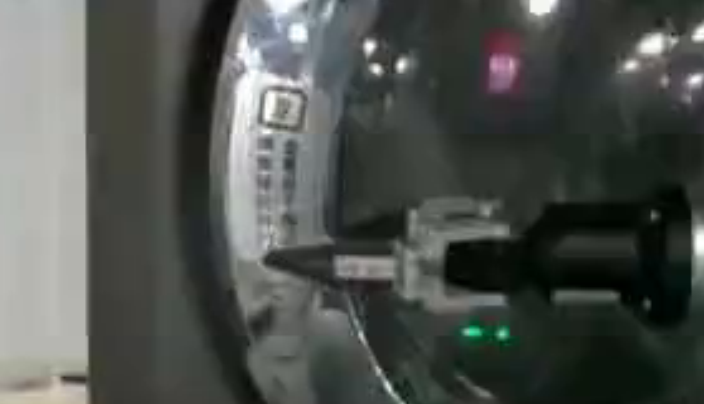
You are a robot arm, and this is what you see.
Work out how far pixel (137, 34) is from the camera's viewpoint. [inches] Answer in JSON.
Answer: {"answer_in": 18.1}
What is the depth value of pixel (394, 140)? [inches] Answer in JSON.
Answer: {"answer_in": 19.7}
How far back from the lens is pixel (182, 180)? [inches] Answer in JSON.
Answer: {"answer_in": 18.4}
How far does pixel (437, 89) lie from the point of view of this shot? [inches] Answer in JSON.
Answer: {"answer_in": 20.0}
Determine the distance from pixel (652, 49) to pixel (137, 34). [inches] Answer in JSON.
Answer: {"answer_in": 12.2}
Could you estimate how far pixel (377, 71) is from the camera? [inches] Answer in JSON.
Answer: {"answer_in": 19.0}
